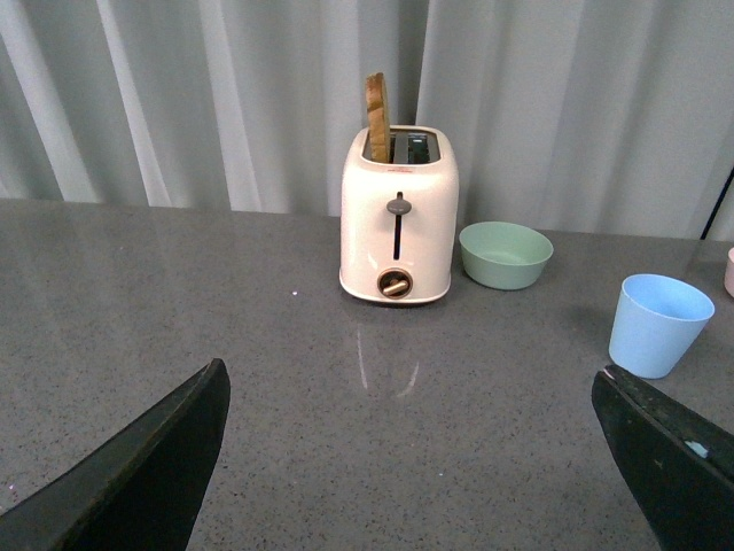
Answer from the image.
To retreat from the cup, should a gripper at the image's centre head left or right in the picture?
Left
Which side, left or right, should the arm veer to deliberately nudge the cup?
Right
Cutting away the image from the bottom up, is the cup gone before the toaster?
Yes
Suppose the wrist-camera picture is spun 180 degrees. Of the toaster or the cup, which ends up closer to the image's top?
The cup
